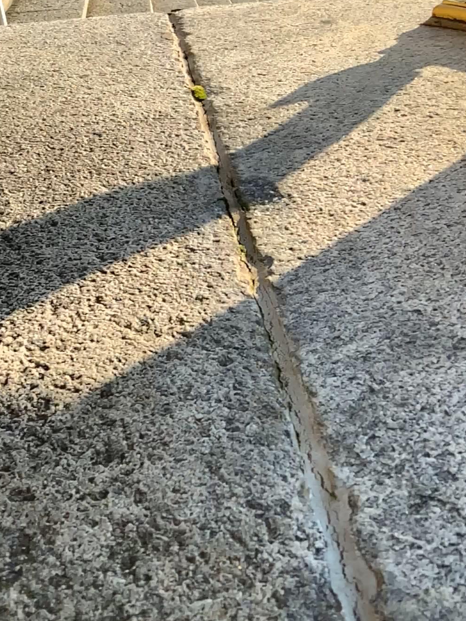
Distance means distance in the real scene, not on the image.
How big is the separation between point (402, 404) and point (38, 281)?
1.01 feet

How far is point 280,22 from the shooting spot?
1.31 meters

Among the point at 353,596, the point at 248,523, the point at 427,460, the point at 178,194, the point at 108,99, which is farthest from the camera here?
the point at 108,99

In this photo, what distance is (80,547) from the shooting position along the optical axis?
386 millimetres

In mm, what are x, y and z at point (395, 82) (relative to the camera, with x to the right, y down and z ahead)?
(211, -295, 955)

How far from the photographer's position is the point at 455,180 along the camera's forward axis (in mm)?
700

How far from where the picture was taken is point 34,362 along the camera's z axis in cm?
51

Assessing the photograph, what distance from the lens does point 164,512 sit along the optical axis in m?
0.40

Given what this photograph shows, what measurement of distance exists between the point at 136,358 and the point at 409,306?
0.66 ft

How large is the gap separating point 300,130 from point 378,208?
0.20 meters

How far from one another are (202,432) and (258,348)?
3.5 inches

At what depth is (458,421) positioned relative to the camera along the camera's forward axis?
0.44 meters

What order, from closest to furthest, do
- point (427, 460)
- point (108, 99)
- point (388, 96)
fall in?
point (427, 460)
point (388, 96)
point (108, 99)

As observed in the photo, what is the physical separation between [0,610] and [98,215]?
0.40 meters

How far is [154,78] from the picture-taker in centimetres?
105

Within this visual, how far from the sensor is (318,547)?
38 centimetres

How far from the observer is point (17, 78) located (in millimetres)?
1090

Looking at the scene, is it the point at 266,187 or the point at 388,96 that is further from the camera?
the point at 388,96

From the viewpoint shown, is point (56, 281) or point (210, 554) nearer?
point (210, 554)

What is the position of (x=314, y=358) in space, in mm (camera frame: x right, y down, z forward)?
(55, 33, 498)

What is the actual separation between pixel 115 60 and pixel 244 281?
708 millimetres

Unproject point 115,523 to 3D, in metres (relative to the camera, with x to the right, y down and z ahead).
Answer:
(-0.06, 0.11, 0.40)

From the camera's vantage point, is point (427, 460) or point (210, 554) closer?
point (210, 554)
